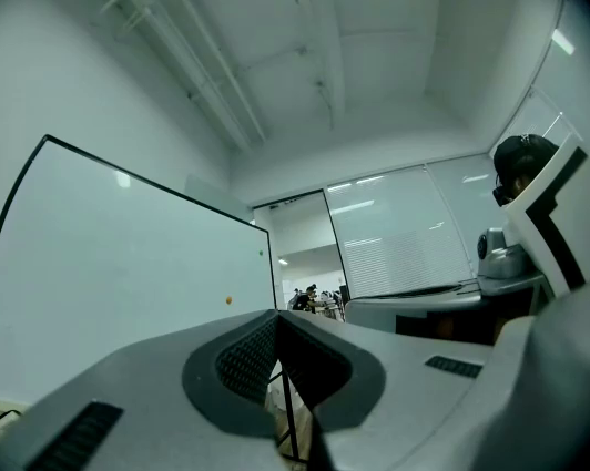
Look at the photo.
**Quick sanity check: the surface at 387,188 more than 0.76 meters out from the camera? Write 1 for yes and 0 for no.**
1

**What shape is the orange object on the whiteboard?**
The orange object on the whiteboard is round.

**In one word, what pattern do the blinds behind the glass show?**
Stripes

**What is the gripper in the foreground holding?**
Nothing

